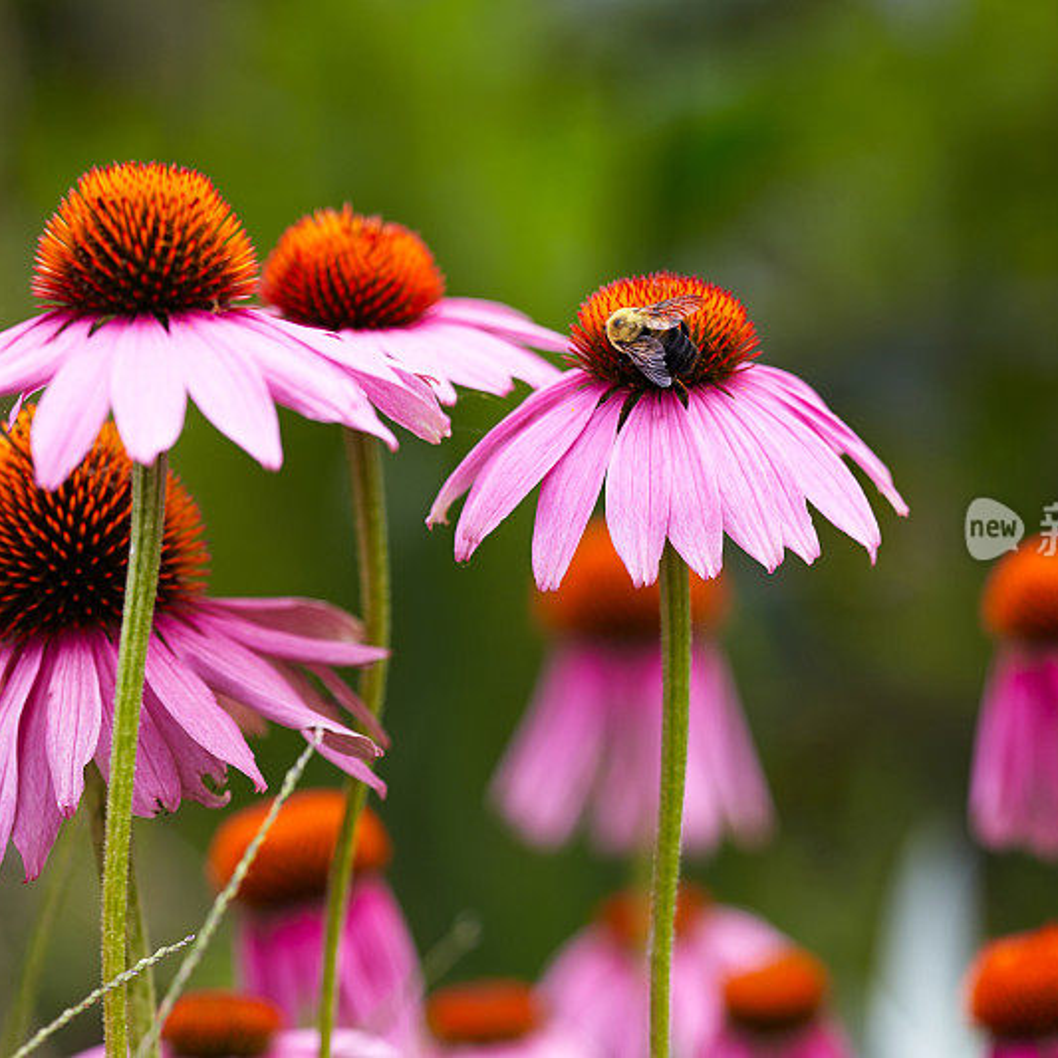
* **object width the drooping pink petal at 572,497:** 0.8 cm.
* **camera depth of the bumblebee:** 37.4 cm.
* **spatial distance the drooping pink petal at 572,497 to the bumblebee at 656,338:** 3.2 cm.
